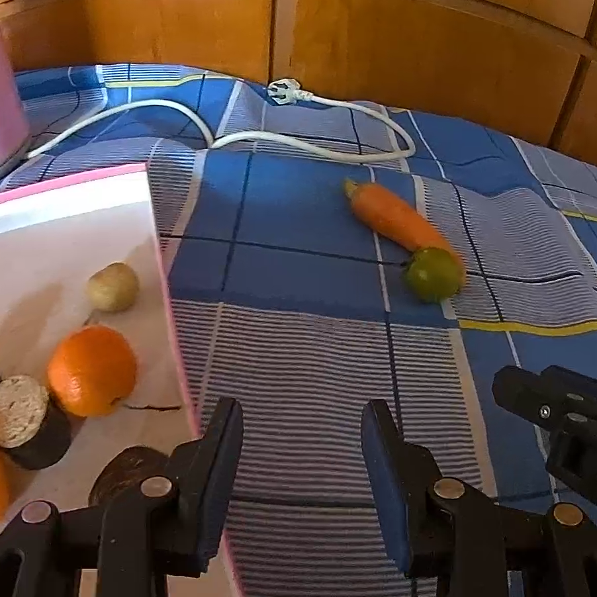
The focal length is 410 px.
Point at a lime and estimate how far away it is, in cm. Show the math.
Location: (433, 275)
Endpoints: (420, 249), (444, 298)
Size in the image = sqrt((444 - 420)**2 + (298 - 249)**2) = 55 px
Actual size ~ 3.2 cm
Distance from the camera = focal length * actual size / size in the image = 410 * 3.2 / 55 = 23.9 cm
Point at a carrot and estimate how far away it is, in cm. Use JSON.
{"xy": [382, 210], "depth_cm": 26.7}
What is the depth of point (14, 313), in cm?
19.4
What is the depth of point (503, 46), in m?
0.373
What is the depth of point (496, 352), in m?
0.219
